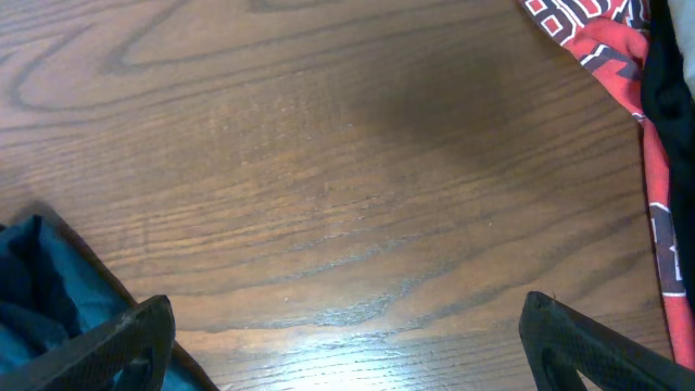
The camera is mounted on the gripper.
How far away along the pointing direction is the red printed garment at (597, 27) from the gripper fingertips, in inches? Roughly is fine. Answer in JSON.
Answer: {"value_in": 6}
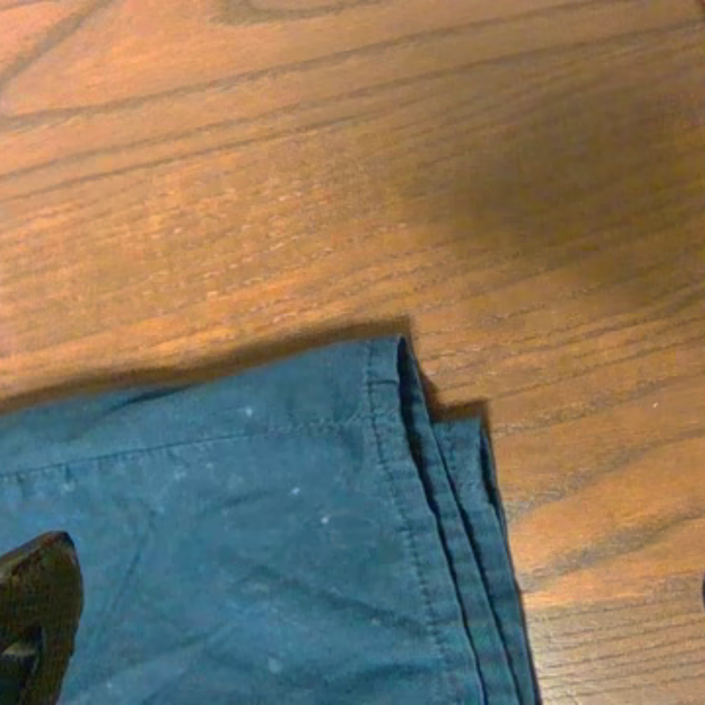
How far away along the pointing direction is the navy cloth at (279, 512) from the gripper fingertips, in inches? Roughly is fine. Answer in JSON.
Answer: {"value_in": 5}
